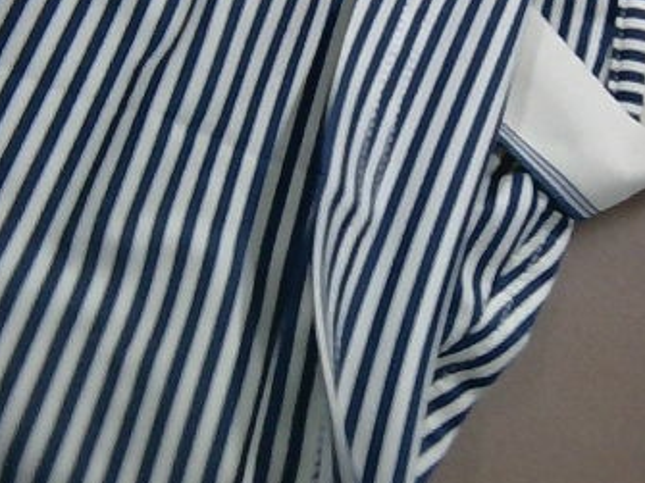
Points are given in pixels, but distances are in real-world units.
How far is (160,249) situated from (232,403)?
3.8cm

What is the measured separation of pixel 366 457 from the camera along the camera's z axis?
19.5 cm

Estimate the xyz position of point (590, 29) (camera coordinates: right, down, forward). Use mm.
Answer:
(78, -62, 255)

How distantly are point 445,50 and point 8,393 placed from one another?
133 mm

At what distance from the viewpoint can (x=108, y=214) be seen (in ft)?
0.668

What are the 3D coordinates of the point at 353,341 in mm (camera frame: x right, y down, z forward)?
(7, 22, 201)

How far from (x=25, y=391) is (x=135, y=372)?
23 mm

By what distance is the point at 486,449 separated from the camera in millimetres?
223

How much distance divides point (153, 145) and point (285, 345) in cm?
5.6

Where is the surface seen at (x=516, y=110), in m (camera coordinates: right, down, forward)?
(0.053, -0.036, 0.239)

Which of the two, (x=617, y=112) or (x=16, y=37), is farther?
(x=617, y=112)

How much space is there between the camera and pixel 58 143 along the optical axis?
0.206 metres

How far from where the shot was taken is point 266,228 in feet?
0.697

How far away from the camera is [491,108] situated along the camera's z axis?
228 millimetres

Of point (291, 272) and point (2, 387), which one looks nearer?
point (2, 387)

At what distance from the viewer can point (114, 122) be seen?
0.210m

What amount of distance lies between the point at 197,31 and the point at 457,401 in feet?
0.367

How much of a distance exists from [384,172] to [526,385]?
6.7 centimetres

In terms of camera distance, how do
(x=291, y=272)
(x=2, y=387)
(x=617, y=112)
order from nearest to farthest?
(x=2, y=387) < (x=291, y=272) < (x=617, y=112)

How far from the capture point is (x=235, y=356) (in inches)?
8.01

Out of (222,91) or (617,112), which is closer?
(222,91)

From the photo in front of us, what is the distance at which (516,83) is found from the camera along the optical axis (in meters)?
0.240

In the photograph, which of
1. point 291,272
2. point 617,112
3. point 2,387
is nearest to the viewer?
point 2,387
